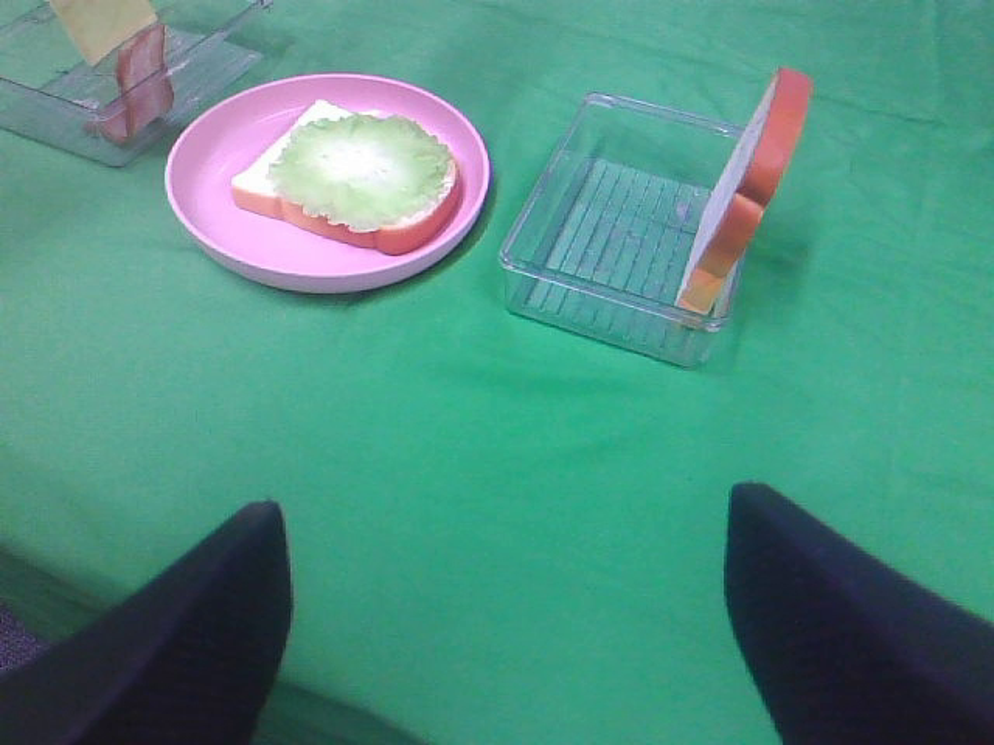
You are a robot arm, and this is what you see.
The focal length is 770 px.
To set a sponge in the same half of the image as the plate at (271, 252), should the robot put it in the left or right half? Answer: left
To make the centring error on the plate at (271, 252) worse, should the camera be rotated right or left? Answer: right
